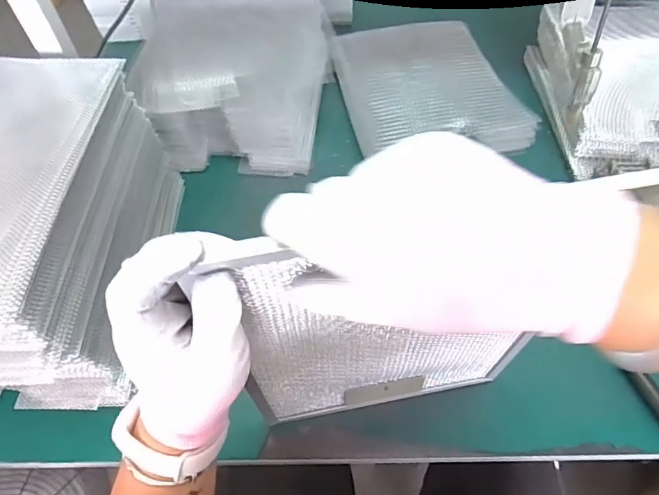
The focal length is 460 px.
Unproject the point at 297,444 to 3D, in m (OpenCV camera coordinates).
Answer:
(-0.035, 0.211, 0.488)

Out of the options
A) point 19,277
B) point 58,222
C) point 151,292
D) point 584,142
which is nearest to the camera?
point 151,292

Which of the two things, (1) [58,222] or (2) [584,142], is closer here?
(1) [58,222]

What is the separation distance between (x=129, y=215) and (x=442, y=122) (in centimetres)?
48.4

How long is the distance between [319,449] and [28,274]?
0.325 m

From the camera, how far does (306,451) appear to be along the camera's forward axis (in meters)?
0.485

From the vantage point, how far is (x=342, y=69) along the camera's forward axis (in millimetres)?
800

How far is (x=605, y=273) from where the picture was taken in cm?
17.7

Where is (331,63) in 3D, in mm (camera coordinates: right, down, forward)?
(3, -325, 805)

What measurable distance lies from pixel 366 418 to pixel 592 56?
404 mm

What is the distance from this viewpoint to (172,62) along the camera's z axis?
631mm

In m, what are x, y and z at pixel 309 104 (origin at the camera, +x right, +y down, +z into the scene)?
(-0.032, -0.231, 0.737)

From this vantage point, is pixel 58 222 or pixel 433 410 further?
pixel 433 410

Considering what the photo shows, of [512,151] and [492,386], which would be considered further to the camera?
[512,151]

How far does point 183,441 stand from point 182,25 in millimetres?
570

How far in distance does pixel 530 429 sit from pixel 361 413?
7.33 inches

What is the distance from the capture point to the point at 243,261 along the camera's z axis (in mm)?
222

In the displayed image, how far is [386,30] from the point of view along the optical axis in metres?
0.864

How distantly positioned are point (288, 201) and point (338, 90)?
0.627m

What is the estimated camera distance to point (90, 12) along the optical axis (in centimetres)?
86.4

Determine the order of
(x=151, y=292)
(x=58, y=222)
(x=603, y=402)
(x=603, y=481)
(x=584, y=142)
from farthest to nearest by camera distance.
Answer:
(x=603, y=481)
(x=584, y=142)
(x=603, y=402)
(x=58, y=222)
(x=151, y=292)

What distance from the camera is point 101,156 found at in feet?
1.581

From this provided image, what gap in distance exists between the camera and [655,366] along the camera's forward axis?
187mm
